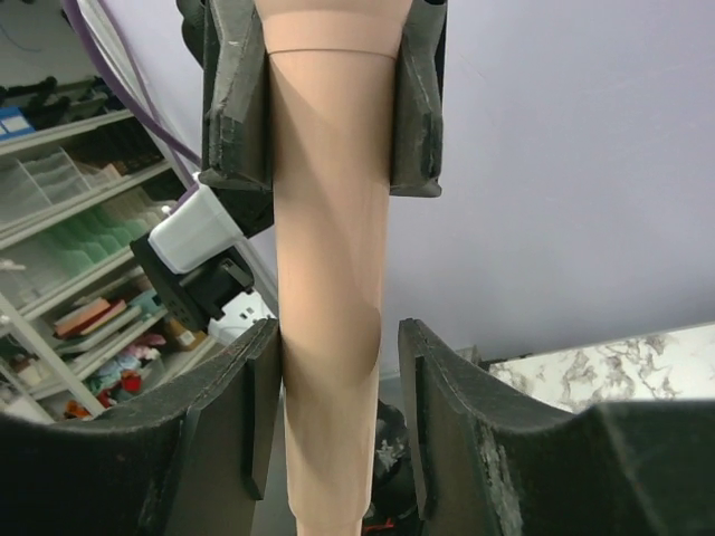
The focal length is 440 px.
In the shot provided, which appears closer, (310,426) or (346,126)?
(346,126)

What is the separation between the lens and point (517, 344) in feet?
2.32

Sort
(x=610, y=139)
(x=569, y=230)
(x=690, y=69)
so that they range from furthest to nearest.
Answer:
(x=569, y=230) → (x=610, y=139) → (x=690, y=69)

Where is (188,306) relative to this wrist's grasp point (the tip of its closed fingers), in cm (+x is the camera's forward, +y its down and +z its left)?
(32.2, 1.9, 17.9)

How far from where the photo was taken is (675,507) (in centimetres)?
2.9

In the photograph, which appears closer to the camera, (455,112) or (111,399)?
(455,112)

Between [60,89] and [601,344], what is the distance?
251.1cm

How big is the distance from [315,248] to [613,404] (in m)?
0.09

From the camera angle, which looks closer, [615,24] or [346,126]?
[346,126]

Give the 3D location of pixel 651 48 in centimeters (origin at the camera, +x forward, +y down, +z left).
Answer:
(46.5, -23.8, -31.3)

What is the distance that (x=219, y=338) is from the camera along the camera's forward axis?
48.7cm

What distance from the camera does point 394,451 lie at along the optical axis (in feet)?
1.60

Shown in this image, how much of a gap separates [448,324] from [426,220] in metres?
0.19

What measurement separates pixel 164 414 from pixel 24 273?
2.14 m

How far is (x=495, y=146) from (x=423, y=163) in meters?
0.53

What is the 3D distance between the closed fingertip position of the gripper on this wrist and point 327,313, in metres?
0.03

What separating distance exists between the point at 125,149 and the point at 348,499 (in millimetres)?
2564

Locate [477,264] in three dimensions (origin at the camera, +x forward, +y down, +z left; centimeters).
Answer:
(66.5, -1.0, -17.7)

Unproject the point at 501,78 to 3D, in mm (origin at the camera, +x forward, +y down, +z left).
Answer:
(530, -233, -171)

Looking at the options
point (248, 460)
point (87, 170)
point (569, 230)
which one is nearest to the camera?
point (248, 460)

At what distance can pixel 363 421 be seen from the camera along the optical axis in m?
0.14

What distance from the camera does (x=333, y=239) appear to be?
0.376 feet

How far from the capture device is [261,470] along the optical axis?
113 mm

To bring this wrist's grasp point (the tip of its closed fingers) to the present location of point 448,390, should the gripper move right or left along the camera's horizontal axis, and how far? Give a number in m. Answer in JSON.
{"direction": "right", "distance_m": 0.023}

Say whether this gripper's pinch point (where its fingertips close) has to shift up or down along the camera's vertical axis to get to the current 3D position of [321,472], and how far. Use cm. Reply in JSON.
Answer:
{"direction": "down", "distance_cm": 4.5}

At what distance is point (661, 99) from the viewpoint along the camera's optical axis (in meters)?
0.48

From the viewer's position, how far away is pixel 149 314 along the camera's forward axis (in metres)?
1.93
